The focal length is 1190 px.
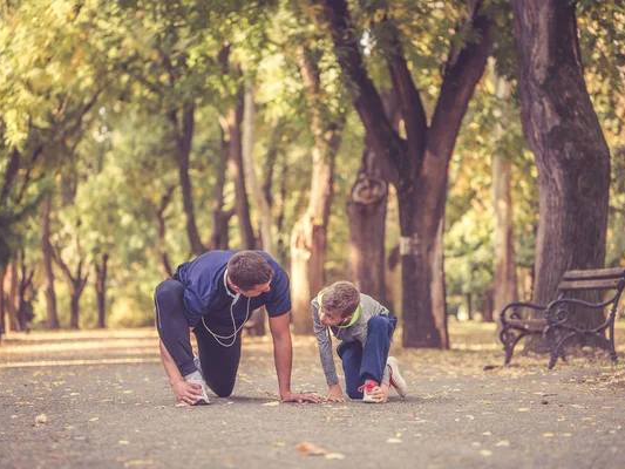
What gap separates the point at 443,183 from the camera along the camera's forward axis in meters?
21.5

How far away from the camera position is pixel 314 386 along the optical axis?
12.8 m

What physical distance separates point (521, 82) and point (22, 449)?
11.5m

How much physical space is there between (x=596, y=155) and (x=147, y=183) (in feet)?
86.6

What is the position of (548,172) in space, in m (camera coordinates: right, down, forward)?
(3.26, -0.85, 16.54)

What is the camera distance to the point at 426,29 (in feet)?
63.7

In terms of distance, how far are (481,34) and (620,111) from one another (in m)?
8.80

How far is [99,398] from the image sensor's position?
1126cm

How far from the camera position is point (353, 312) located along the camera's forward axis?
9196 millimetres

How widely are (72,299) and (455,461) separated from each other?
5073cm

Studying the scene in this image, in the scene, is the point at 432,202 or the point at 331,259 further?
the point at 331,259

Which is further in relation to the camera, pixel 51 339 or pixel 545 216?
pixel 51 339

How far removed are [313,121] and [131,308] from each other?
35.8 metres

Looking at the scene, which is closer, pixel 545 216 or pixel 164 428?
pixel 164 428

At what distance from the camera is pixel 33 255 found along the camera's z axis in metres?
54.5

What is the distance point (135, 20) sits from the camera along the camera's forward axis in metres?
25.8

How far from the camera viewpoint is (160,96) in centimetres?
2627

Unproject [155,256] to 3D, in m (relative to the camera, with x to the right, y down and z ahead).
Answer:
(-6.99, 0.97, 53.11)

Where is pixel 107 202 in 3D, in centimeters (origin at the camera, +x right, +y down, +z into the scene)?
(-872, -137, 5067)

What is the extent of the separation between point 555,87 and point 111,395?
25.9ft

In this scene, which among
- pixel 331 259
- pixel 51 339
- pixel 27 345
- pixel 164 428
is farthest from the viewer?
pixel 331 259

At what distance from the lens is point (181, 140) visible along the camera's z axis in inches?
1365

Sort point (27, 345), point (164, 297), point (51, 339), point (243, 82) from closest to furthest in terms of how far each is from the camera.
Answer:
point (164, 297) → point (243, 82) → point (27, 345) → point (51, 339)
